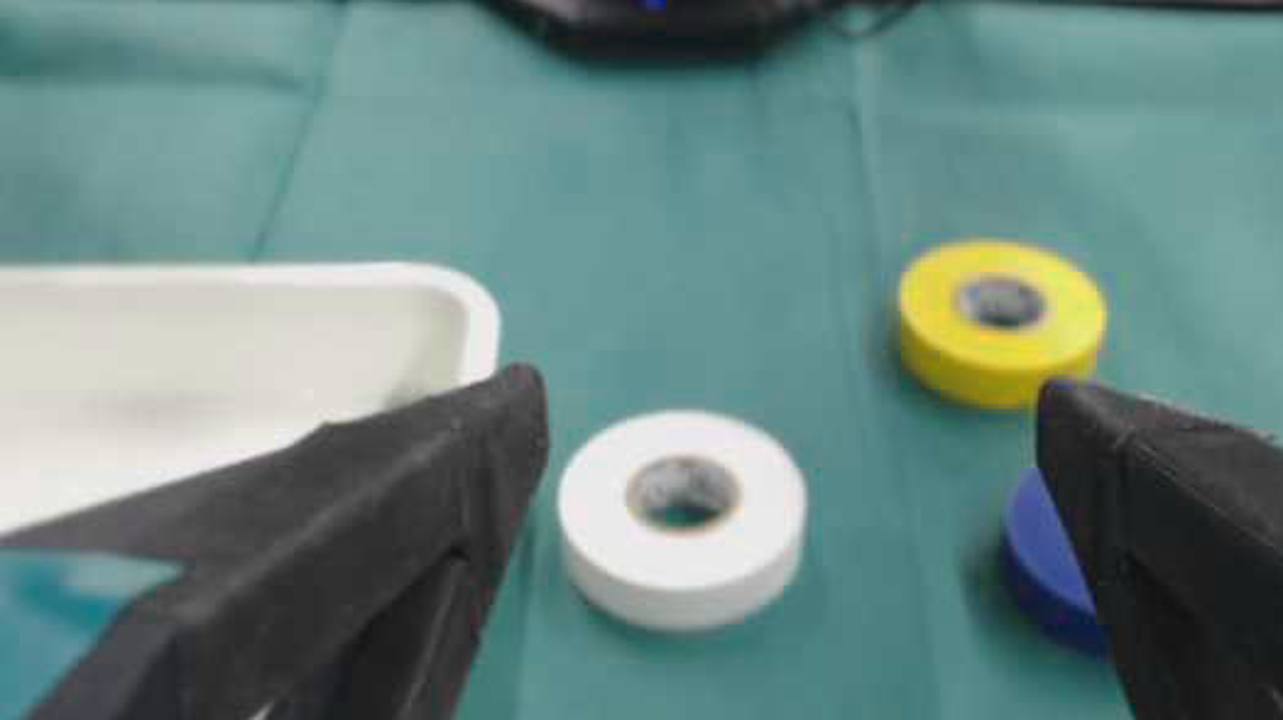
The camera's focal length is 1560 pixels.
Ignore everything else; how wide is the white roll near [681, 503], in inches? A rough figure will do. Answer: 3 inches
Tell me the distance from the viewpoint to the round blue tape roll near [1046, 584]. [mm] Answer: 462 millimeters
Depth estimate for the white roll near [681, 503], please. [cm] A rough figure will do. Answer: 51 centimeters
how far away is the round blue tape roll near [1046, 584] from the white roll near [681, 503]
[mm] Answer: 120 millimeters
